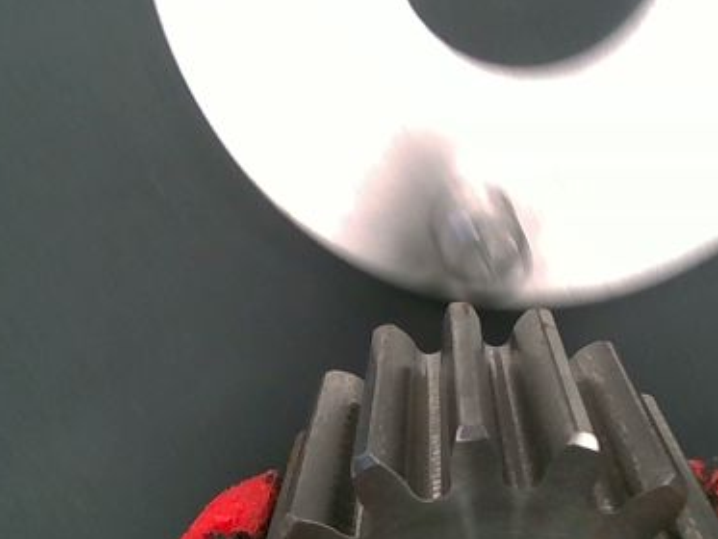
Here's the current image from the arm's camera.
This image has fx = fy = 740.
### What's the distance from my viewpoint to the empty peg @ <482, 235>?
14.2 centimeters.

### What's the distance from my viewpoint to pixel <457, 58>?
13.9 centimeters.

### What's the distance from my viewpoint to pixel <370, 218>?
14.3 centimeters.

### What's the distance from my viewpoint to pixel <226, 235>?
15.3 centimeters.

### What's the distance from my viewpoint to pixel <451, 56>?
13.5 centimeters.

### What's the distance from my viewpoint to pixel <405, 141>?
13.9 centimeters.

